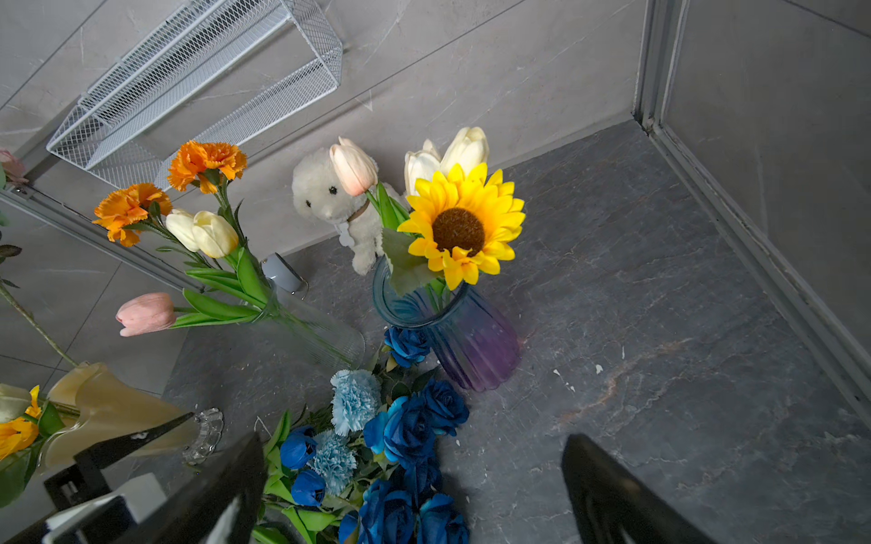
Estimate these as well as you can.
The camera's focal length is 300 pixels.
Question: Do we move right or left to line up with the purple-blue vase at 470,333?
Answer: right

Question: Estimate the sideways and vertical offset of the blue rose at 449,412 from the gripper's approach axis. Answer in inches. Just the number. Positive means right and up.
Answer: (1.3, -8.7)

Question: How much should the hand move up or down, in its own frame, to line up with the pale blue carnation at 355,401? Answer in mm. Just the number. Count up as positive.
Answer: -217

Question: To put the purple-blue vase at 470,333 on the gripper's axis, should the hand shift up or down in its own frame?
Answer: down

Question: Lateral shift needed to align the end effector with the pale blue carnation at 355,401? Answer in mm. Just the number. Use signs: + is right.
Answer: -83

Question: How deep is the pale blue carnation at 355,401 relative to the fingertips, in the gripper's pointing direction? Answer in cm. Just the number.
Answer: 21.1

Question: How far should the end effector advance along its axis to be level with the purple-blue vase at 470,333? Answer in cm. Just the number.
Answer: 19.0

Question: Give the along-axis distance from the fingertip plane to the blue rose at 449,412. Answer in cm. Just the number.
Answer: 19.9

